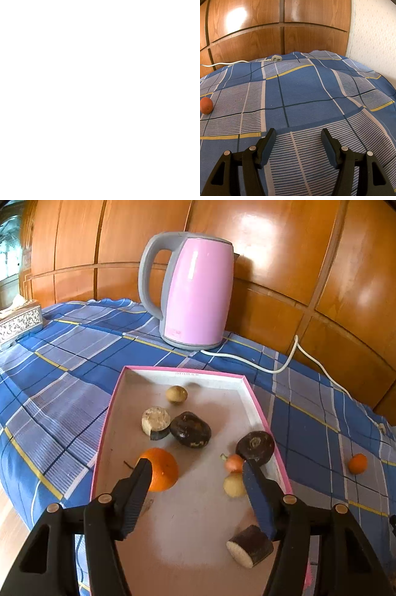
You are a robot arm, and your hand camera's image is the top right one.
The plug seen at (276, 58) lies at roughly 0.299 m from the camera.
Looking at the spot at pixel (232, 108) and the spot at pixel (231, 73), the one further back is the spot at pixel (231, 73).
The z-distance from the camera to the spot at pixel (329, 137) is 0.088 m.
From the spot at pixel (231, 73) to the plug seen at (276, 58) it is 0.173 m.
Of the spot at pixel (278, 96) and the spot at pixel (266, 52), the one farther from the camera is the spot at pixel (266, 52).
